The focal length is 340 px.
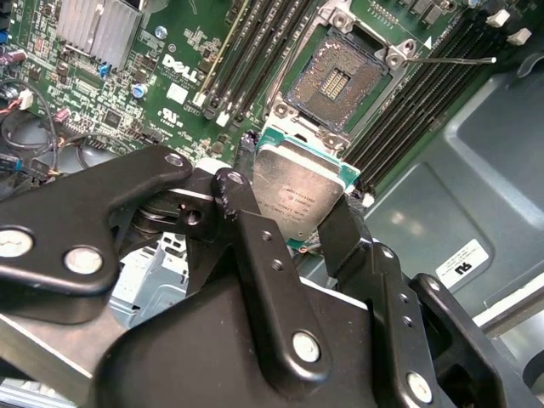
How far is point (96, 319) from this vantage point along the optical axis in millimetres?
64

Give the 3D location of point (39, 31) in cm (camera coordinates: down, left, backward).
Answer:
(-11.7, 15.9, -22.9)

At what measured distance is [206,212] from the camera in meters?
0.111

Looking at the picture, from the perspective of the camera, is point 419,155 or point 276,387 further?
point 419,155

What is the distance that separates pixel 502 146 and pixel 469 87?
0.196ft

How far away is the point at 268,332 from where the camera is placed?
0.213 feet

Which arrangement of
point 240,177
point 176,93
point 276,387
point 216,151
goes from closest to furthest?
point 276,387 < point 240,177 < point 176,93 < point 216,151

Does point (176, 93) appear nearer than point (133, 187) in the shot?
No

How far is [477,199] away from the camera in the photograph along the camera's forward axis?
0.661ft

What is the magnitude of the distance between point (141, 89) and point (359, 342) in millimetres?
229

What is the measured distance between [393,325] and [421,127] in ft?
0.701

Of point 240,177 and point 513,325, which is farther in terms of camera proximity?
point 513,325

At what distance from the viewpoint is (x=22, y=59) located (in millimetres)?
237

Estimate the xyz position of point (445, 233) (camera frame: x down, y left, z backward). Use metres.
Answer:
(0.020, -0.110, -0.211)

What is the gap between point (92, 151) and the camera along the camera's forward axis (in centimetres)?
29.4

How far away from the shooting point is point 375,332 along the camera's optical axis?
0.084 metres

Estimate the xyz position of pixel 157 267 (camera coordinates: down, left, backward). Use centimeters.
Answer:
(4.6, 8.1, -23.9)

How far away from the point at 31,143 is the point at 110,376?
0.282 metres

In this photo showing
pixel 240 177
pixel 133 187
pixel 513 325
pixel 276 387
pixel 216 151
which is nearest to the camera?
pixel 276 387

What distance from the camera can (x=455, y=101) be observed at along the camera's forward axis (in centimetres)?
24.7

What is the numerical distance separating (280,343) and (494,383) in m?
0.063

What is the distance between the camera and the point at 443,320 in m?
0.101

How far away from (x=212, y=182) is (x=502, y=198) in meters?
0.166
